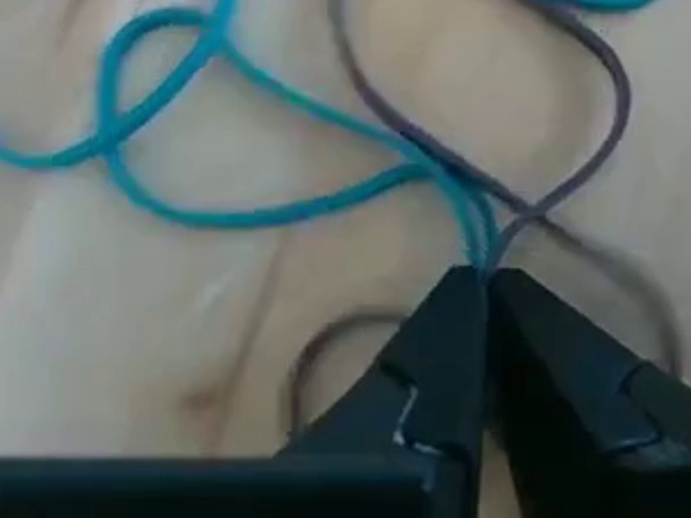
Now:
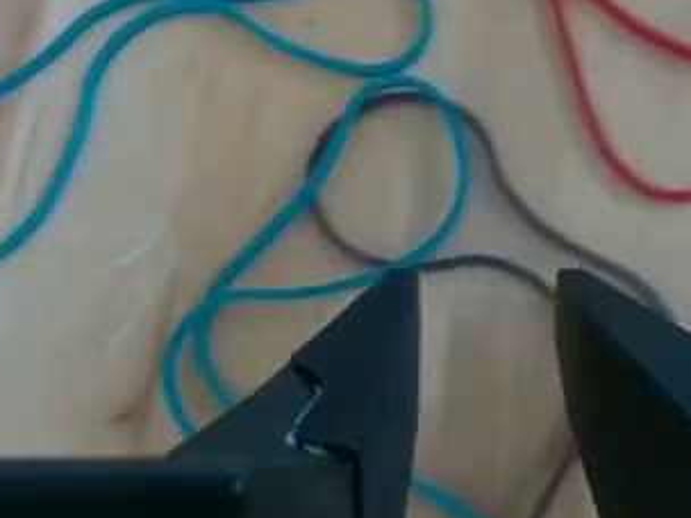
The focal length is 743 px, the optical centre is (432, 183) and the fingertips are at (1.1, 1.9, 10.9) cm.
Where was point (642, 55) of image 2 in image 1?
out of view
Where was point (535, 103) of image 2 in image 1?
out of view
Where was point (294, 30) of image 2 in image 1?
out of view
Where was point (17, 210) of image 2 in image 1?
[108, 103]
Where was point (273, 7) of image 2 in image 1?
out of view
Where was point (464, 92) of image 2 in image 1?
out of view
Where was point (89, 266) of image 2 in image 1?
[187, 195]
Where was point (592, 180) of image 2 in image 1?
out of view
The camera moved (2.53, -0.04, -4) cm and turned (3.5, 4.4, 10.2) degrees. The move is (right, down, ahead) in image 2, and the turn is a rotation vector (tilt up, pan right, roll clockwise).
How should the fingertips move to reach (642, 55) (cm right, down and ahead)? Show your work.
Match in image 1: out of view, so can't triangulate
Depth ~ 15.9 cm
Right of the camera = (x - centre x) * depth / focal length = (642 - 432) * 15.9 / 743 = 4.5 cm
Down from the camera = (y - centre y) * depth / focal length = (55 - 183) * 15.9 / 743 = -2.7 cm
Offset = (right, down, depth) - fingertips = (4.5, -2.7, 15.9) - (1.1, 1.9, 10.9) = (3.4, -4.6, 5.0) cm
Between the fingers? no
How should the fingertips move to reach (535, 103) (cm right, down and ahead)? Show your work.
Match in image 1: out of view, so can't triangulate
Depth ~ 15.9 cm
Right of the camera = (x - centre x) * depth / focal length = (535 - 432) * 15.9 / 743 = 2.2 cm
Down from the camera = (y - centre y) * depth / focal length = (103 - 183) * 15.9 / 743 = -1.7 cm
Offset = (right, down, depth) - fingertips = (2.2, -1.7, 15.9) - (1.1, 1.9, 10.9) = (1.1, -3.6, 5.0) cm
Between the fingers? no
